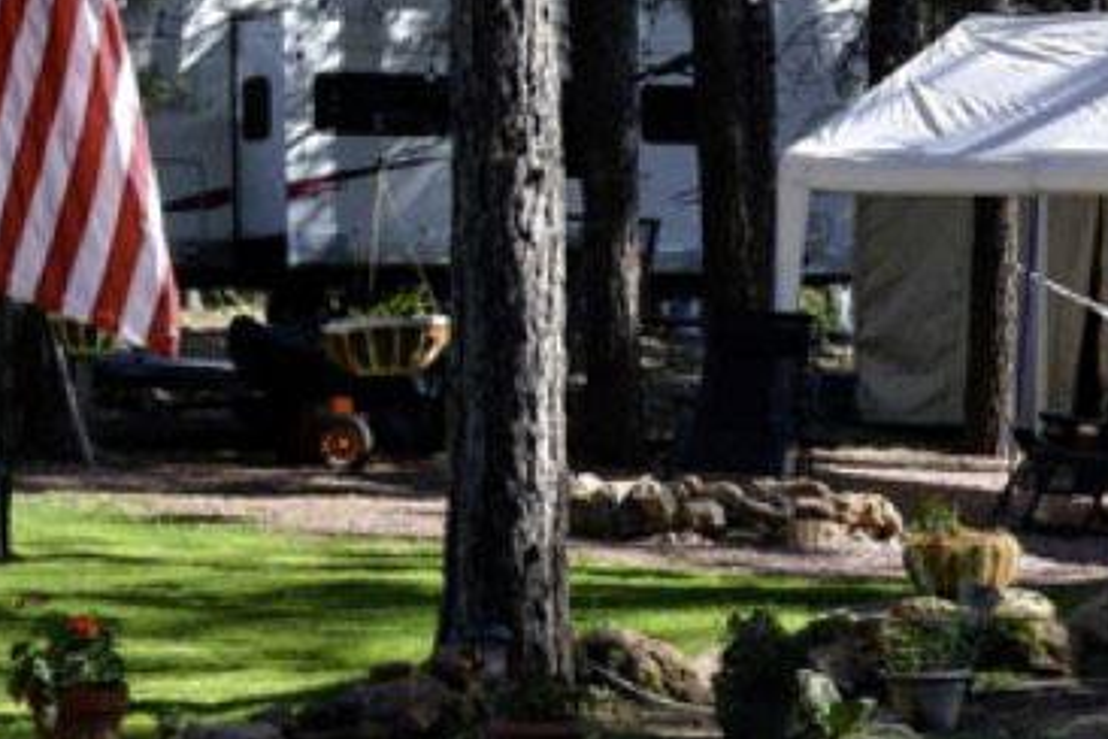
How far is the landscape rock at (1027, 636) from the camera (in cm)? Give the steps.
Edge pixels: (980, 635), (1072, 635)
Real size ≈ 30.7 cm
Size in the image = 1072 - 980 = 92 px
Focal length ≈ 3490 px
Depth = focal length · real size / size in the image = 3490 · 30.7 / 92 = 1164.6 cm
